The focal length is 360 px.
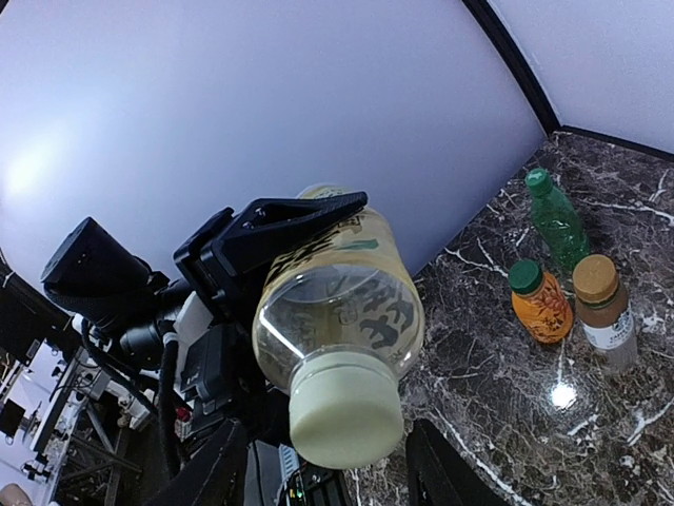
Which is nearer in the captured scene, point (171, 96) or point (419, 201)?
point (171, 96)

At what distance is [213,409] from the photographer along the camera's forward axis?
11.9 centimetres

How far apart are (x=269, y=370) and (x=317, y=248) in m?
0.054

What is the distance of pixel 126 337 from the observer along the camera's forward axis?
0.217 metres

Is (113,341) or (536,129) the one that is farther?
(536,129)

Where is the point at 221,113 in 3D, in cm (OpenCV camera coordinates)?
(-17.0, -22.7, 53.6)

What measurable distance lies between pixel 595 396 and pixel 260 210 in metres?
0.397

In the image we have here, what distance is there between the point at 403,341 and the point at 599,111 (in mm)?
649

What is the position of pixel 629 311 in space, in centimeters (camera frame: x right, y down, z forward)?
(26.5, 5.0, 23.7)

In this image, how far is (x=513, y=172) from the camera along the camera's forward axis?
0.685 meters

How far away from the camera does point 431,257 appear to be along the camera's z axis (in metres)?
0.725

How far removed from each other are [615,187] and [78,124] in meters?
0.878

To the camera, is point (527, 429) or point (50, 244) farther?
point (50, 244)

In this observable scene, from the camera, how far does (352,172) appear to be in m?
0.620

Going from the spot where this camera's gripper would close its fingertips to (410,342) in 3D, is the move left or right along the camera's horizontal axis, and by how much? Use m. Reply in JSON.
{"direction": "right", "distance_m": 0.030}

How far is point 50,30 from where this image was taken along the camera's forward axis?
401 millimetres

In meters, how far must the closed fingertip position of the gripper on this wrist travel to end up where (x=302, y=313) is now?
0.046

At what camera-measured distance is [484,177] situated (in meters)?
0.675

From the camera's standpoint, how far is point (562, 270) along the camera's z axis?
0.436m

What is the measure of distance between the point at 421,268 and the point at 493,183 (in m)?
0.233

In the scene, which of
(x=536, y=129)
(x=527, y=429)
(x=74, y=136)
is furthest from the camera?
(x=536, y=129)

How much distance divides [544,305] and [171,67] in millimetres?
621

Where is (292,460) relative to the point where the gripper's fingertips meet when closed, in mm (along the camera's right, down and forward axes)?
(-64, 320, 485)

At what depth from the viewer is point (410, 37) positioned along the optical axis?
54.1 cm

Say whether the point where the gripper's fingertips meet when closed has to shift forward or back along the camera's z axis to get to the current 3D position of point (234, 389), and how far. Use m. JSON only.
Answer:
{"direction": "forward", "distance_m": 0.030}

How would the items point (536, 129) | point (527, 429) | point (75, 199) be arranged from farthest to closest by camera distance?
point (536, 129) > point (75, 199) > point (527, 429)

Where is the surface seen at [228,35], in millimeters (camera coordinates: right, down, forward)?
(-157, -346, 486)
